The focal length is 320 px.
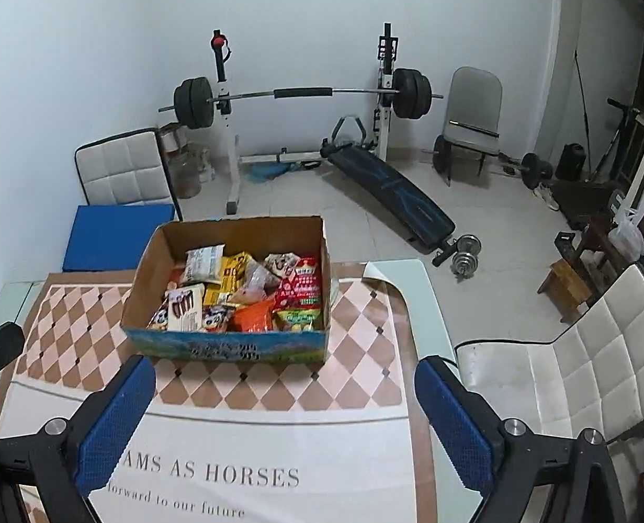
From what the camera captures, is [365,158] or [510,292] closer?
[510,292]

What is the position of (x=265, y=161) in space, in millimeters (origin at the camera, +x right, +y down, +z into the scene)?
(-383, -695, 2150)

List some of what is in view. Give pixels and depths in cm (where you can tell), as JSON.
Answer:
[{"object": "checked cloth", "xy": [370, 345], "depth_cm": 54.3}, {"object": "white chair", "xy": [574, 372]}, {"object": "open cardboard box", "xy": [143, 283], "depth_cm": 49.2}]

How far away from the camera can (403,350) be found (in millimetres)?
539

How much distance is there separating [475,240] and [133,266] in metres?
1.579

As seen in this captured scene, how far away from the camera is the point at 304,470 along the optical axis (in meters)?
0.392

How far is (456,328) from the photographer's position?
1367mm

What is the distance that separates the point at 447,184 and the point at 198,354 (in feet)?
6.943

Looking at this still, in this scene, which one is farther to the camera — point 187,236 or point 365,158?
point 365,158

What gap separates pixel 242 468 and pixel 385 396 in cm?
25.0

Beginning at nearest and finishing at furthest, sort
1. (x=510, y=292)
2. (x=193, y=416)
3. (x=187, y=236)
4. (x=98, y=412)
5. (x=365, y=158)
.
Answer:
(x=98, y=412) < (x=193, y=416) < (x=187, y=236) < (x=510, y=292) < (x=365, y=158)

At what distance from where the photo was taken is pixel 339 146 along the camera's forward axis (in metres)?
2.043

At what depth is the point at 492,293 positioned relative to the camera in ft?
4.941

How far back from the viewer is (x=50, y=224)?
811 mm

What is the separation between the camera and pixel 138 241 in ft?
3.269

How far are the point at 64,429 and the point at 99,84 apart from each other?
1555mm

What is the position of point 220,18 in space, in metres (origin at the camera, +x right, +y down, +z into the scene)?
(-0.549, -1.434, 1.427)

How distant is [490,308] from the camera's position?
144.3 centimetres
